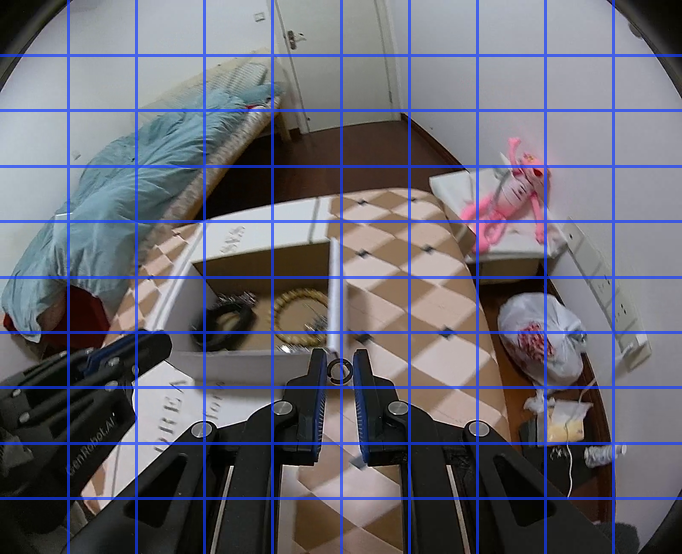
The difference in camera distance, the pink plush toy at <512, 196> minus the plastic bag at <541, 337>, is 7.1 inches.
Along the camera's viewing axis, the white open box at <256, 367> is 8.1 inches out.
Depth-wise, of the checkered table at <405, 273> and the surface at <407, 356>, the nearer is the surface at <407, 356>.
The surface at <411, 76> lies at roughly 56.2 inches from the camera.
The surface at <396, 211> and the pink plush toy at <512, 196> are 21.0 inches apart.
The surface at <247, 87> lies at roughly 62.1 inches from the camera.
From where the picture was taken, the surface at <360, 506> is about 6.2 inches away.
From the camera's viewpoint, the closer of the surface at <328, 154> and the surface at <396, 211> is the surface at <396, 211>.
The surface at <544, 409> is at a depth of 18.3 inches.
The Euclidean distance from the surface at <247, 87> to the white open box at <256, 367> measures 90.7 inches.
